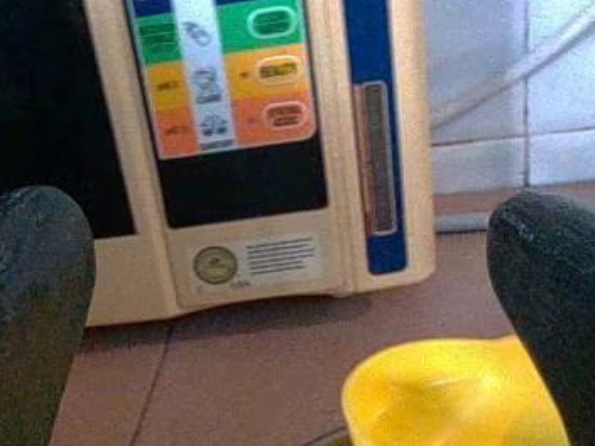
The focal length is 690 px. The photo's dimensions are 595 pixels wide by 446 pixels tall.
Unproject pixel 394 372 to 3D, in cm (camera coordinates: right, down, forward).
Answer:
(2.7, 4.2, 19.6)

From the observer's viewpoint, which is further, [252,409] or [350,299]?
[350,299]

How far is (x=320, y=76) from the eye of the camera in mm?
274

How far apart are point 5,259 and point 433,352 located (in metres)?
0.143

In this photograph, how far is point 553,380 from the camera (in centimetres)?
9.2

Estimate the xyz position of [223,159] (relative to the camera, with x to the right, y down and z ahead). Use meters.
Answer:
(-0.031, -0.026, 0.283)

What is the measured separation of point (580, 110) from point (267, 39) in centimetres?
26.4

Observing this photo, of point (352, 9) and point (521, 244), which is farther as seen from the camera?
point (352, 9)

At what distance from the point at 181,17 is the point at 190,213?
82mm

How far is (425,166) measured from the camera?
302 millimetres

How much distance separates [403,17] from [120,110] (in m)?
0.120

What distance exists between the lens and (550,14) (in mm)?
424

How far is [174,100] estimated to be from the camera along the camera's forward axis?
0.273 meters

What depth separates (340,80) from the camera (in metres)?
0.276

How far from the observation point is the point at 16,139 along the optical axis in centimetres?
27.7

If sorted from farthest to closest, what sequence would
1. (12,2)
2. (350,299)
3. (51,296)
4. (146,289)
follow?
1. (350,299)
2. (146,289)
3. (12,2)
4. (51,296)

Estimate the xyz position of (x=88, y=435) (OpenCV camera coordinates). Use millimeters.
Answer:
(-83, 85, 269)

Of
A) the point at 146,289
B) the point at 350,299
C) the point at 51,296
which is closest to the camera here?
the point at 51,296

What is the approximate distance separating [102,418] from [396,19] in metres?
0.201

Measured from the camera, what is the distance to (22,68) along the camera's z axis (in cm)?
26.7

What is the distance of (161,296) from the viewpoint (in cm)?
30.4

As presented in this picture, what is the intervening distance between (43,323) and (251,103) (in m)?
0.205

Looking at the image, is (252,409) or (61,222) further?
(252,409)
